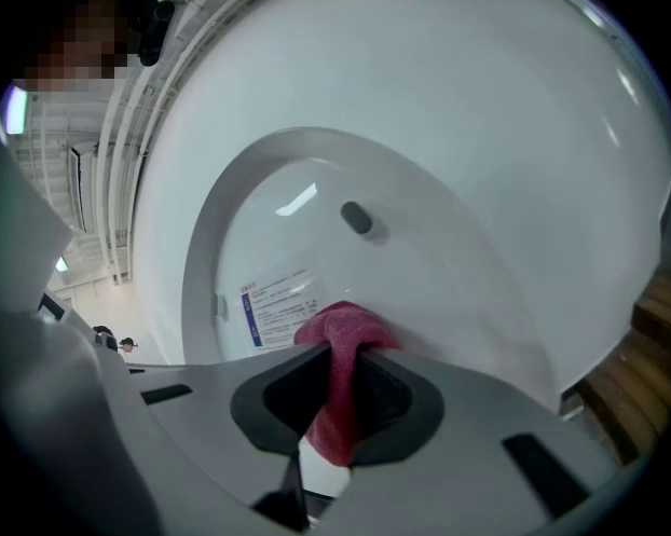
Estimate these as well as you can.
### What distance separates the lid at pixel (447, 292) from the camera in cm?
12.1 centimetres

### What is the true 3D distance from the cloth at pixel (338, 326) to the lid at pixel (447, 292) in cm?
9.6 centimetres

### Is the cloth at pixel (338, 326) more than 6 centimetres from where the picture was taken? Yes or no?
yes

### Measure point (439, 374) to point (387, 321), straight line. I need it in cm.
8.5 centimetres

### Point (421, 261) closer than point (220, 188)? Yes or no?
yes

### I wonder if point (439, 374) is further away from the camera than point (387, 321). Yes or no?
no

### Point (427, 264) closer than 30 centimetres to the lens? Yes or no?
yes

